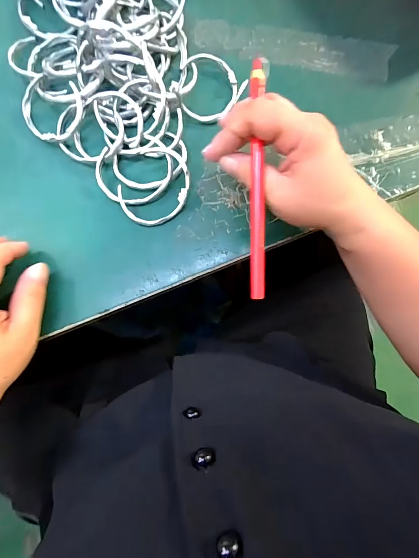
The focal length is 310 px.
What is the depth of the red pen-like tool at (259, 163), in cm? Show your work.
Opposite edges: (257, 58), (257, 299)
Real size across the view ≈ 16.8 cm
Size in the image = 299 - 58 = 241 px
Depth = focal length × real size / size in the image = 310 × 16.8 / 241 = 21.6 cm
